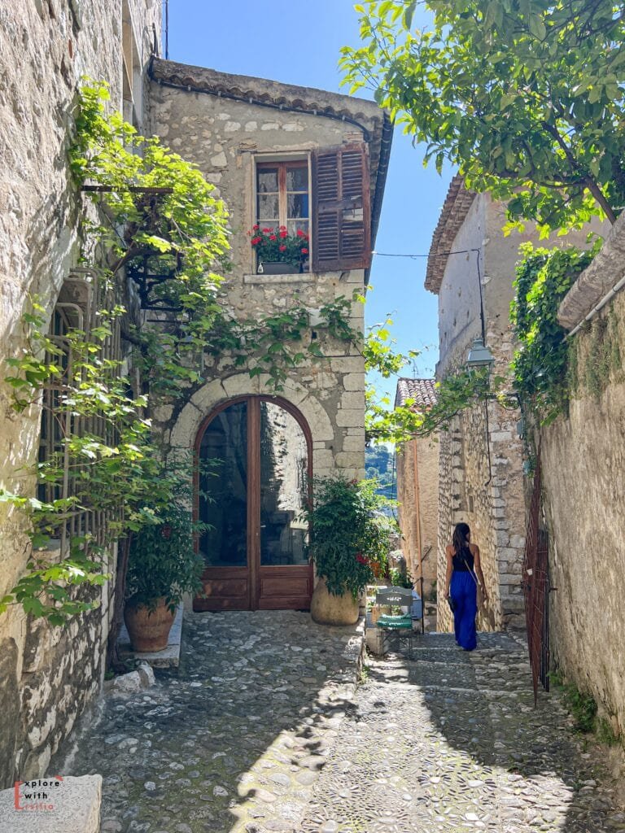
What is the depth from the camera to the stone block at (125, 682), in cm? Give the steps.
Edge pixels: (109, 689), (140, 679)
Physical span parallel to the image plane: about 24.1 cm
Span in pixels = sqrt((140 - 109)^2 + (689 - 679)^2) = 33 px
Focal length: about 630 px
Distance = focal length * physical span / span in pixels = 630 * 24.1 / 33 = 460.1 cm
